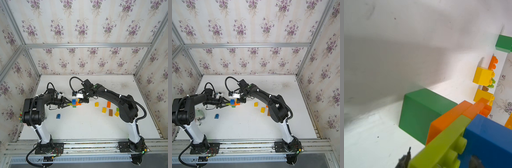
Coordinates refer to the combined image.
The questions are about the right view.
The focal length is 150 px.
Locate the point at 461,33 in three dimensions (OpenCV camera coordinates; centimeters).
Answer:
(4.2, -5.8, 17.9)

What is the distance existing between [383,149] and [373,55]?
80 mm

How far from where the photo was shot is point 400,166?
3.32 inches

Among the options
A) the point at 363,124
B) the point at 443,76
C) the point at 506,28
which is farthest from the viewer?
the point at 506,28

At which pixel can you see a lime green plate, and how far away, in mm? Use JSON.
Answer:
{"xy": [438, 161], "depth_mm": 71}

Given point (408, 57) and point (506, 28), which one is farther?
point (506, 28)

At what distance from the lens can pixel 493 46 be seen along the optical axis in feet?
1.178

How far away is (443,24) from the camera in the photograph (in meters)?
0.140

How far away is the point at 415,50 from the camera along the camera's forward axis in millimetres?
120

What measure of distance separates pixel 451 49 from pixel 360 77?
4.43 inches

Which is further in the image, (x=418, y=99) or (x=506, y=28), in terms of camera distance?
(x=506, y=28)

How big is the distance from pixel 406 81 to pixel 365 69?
4.1 cm

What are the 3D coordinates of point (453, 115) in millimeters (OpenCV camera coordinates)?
(20, 23, 115)

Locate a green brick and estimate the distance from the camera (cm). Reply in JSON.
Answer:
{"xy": [421, 114], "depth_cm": 12.6}

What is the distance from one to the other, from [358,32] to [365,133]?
0.212 feet

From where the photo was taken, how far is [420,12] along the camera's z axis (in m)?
0.109

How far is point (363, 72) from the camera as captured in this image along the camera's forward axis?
0.090 m

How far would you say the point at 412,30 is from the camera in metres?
0.110

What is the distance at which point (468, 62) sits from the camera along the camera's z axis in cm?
23.8
